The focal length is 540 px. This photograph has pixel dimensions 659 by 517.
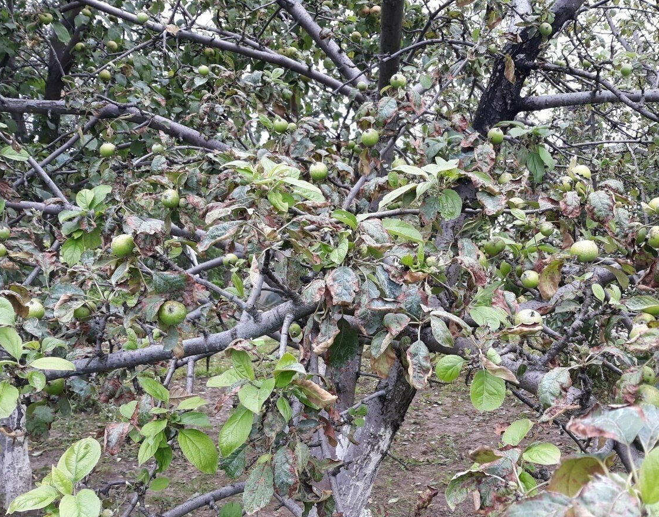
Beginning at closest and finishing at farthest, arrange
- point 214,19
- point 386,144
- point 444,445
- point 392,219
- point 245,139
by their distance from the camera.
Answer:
point 392,219
point 386,144
point 245,139
point 214,19
point 444,445

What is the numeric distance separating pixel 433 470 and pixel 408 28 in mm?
3893

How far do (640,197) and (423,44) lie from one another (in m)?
1.48

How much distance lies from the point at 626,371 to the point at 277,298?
371 cm

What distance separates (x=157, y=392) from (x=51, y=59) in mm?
4417

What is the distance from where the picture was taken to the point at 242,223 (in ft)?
4.21

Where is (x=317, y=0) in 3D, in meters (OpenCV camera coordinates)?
(-0.09, -1.92, 4.13)

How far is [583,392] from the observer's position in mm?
1261

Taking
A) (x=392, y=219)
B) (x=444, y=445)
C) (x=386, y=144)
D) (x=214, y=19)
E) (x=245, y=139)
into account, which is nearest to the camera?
(x=392, y=219)

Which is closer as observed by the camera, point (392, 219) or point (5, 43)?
point (392, 219)

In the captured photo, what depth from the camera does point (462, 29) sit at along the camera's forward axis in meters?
2.74

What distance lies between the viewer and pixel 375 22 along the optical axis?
3995 millimetres

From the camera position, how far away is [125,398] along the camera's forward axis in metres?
1.78

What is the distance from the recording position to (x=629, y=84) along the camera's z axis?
9.84 ft

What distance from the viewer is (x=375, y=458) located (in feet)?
8.03

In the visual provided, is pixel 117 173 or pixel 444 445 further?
pixel 444 445

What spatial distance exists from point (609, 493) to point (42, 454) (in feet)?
19.1

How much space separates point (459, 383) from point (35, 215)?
22.5ft

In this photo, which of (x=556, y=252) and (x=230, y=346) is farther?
(x=556, y=252)

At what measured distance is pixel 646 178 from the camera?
3.66 m

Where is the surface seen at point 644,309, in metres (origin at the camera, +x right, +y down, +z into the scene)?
(0.79, 0.13, 1.32)

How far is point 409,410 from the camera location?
688 cm

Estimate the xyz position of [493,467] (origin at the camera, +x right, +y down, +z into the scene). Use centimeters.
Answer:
(32, 41, 104)
